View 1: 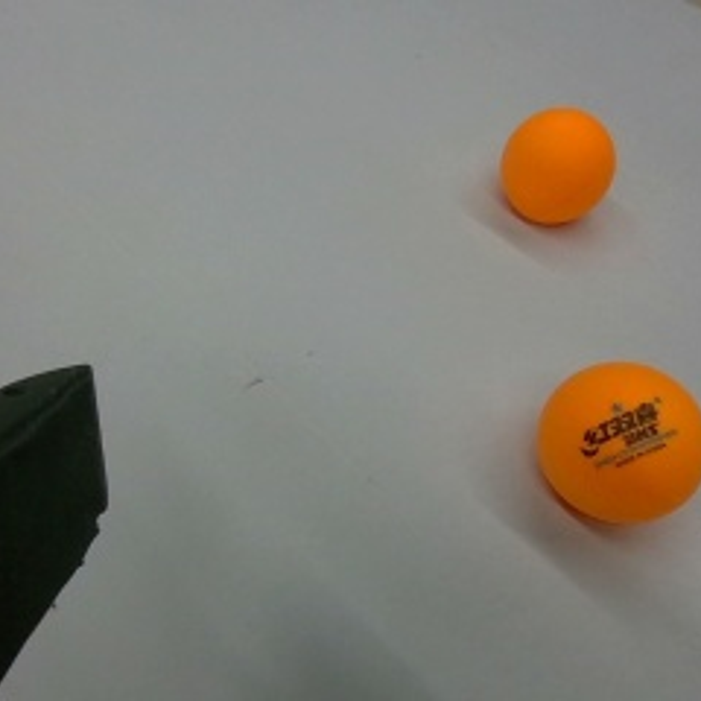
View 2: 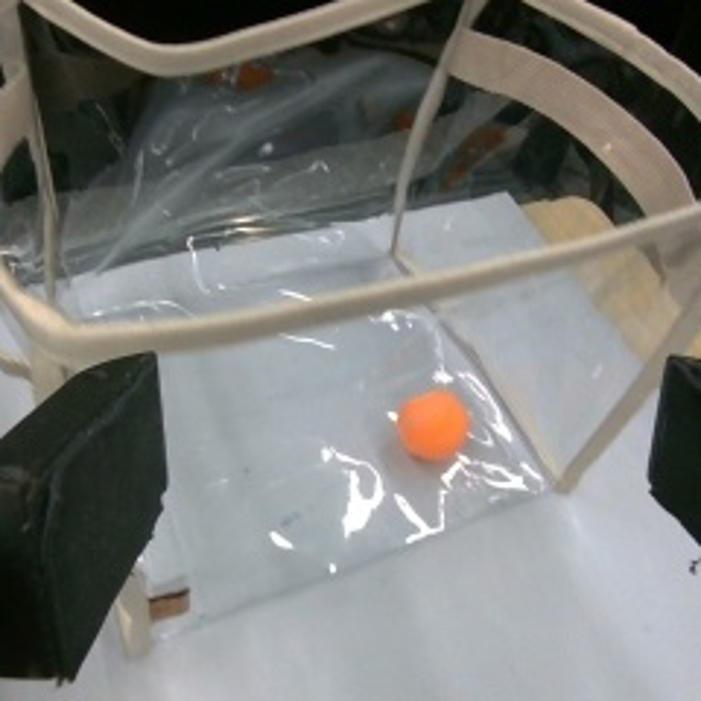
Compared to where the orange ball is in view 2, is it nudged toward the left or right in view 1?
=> Right.
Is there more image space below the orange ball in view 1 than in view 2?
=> Yes.
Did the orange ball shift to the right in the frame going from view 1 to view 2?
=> No.
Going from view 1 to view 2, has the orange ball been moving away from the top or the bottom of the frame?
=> The top.
